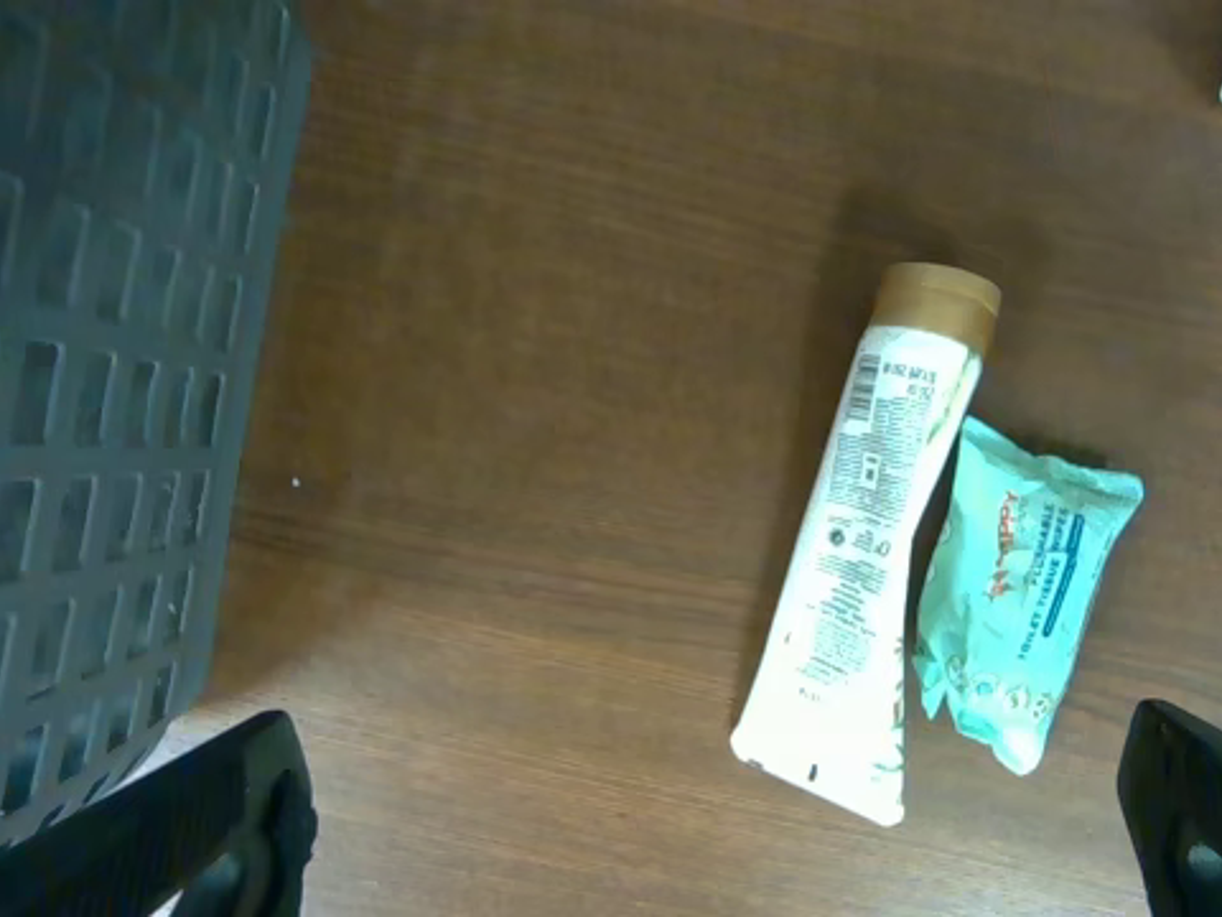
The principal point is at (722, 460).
Operator: camera frame is x right, y down, z forward. where is the green wipes packet, in millimeters?
Robot: (125, 19, 320)
Operator: Provide the 3D position vector of the white tan-capped plastic tube in the camera's frame, axes x right, y down, z forward, in millimeters.
Robot: (40, 100, 324)
